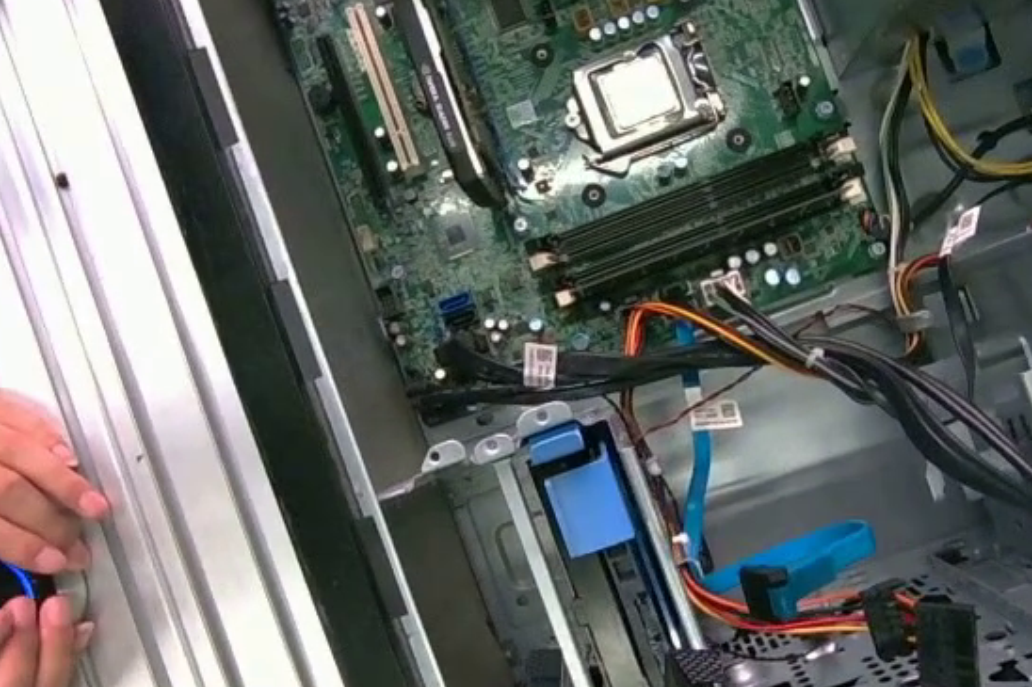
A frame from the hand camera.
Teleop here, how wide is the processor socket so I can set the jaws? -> It's about 7.1 centimetres across.
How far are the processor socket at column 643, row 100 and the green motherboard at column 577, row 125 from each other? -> 3.4 centimetres or so.
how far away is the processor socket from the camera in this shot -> Around 36.3 centimetres.
